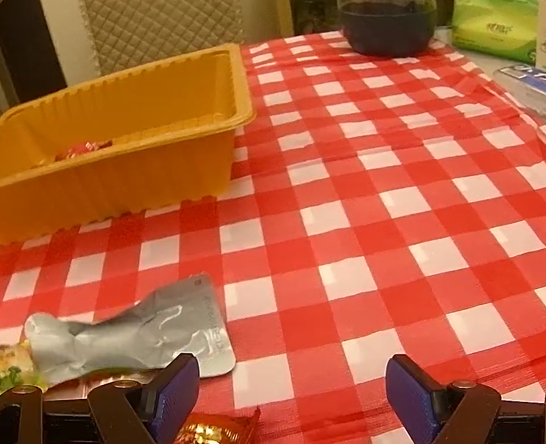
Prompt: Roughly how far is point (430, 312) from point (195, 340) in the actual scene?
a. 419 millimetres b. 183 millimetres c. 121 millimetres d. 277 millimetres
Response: c

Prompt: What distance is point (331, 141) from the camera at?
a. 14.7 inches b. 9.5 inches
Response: a

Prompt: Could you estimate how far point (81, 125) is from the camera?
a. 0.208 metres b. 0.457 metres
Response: b

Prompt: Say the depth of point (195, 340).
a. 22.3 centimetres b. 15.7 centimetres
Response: a

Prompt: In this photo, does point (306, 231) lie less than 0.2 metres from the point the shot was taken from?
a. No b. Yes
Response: a

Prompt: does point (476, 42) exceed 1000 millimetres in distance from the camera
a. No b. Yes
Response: a

